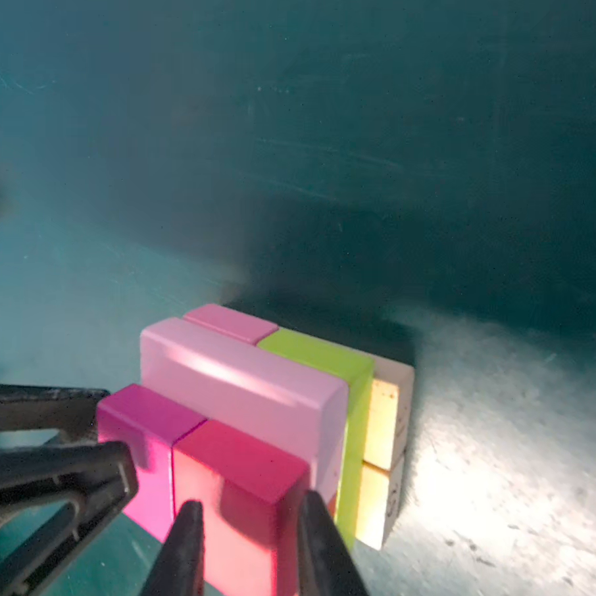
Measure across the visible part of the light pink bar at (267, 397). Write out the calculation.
Real size ≈ 6.1 cm
Opposite edges: (152, 325), (342, 445)
Apparent size = √((342 - 152)² + (445 - 325)²) = 225 px
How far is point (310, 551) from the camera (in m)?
0.077
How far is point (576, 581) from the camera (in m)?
0.112
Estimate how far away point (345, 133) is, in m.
0.129
